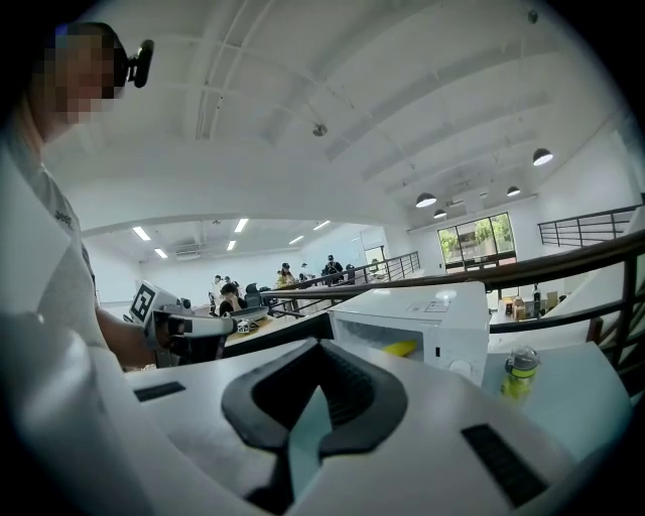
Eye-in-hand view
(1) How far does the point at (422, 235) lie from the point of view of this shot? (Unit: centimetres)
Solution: Looks like 604.6 cm.
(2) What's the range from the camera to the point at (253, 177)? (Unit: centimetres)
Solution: Close to 210.5 cm.
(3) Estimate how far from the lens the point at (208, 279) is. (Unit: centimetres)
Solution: Estimated at 523.2 cm.
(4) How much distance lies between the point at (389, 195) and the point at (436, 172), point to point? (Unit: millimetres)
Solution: That's roughly 1740 mm.
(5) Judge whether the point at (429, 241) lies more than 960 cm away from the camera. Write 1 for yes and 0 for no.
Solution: 0
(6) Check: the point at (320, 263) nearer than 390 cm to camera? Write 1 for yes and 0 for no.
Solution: 0
